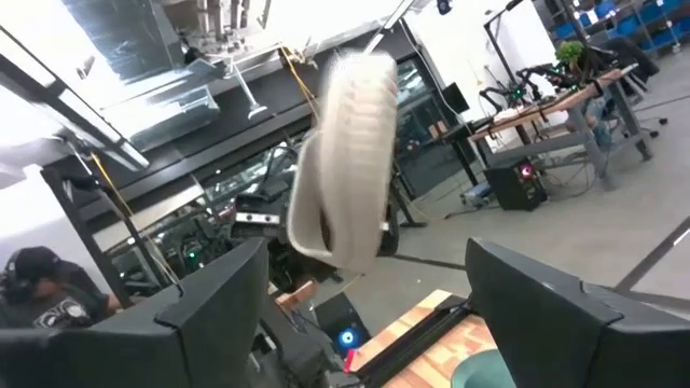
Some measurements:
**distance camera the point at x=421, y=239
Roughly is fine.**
429 cm

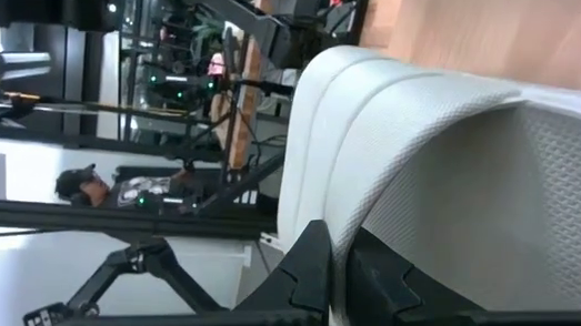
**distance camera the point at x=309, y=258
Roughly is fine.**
8 cm

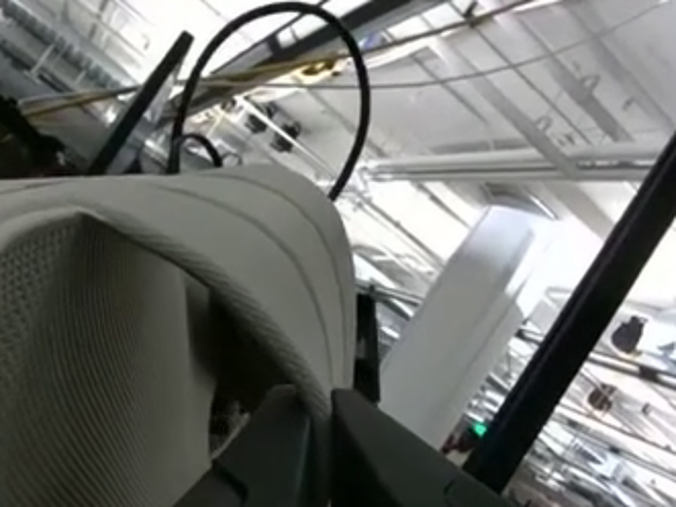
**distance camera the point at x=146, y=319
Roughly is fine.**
12 cm

